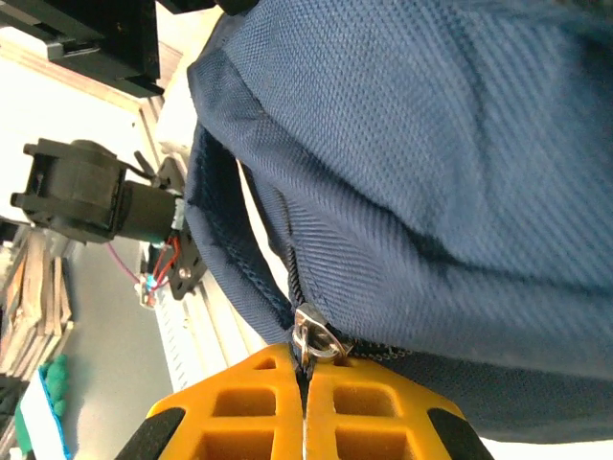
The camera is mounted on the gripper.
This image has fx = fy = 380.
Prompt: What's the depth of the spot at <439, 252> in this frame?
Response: 0.06 m

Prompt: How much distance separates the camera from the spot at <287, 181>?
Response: 0.08 m

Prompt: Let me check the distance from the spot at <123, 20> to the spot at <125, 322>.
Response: 0.47 m

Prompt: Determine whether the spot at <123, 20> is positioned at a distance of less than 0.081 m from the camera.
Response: nope

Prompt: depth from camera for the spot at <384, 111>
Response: 0.06 m

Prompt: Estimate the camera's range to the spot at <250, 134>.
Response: 0.08 m

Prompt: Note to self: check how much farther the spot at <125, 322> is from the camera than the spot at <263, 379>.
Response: 0.42 m

